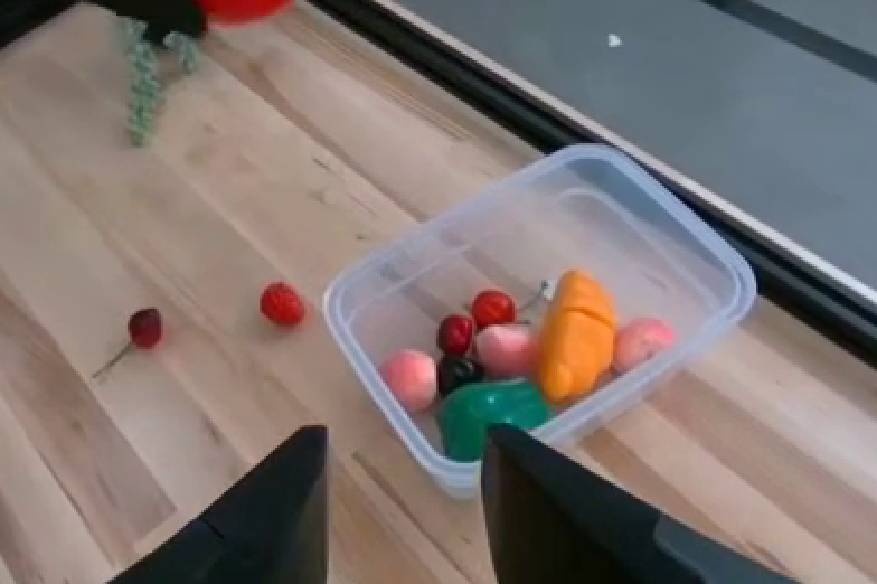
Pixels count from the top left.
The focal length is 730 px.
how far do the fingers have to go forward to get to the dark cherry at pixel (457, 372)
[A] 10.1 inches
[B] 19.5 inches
A

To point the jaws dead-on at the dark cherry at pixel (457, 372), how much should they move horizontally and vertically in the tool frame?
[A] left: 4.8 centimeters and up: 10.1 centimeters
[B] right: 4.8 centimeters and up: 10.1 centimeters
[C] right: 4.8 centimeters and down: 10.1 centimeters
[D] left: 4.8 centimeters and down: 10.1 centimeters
C

